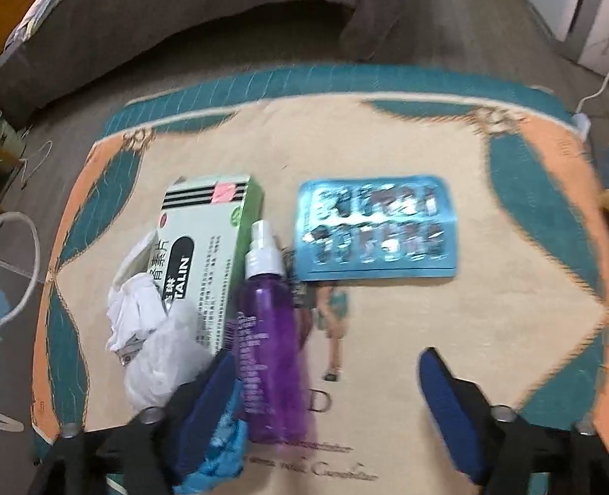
Query: What depth would a depth sensor at the camera report for the spot at (231, 113), in cm? Just the number.
Result: 24.8
Query: What depth would a depth sensor at the camera report for the spot at (553, 251), in cm? Just the number.
Result: 14.6
Query: What depth would a depth sensor at the camera report for the spot at (484, 53), in cm? Just the number.
Result: 55.5
Query: What depth would a depth sensor at the camera report for the spot at (400, 474), in cm? Just the number.
Result: 12.6
Query: What depth would a depth sensor at the camera report for the spot at (76, 259), in cm? Just the number.
Result: 24.0
Query: What depth would a depth sensor at the camera report for the spot at (164, 264), in cm? Just the number.
Result: 18.8
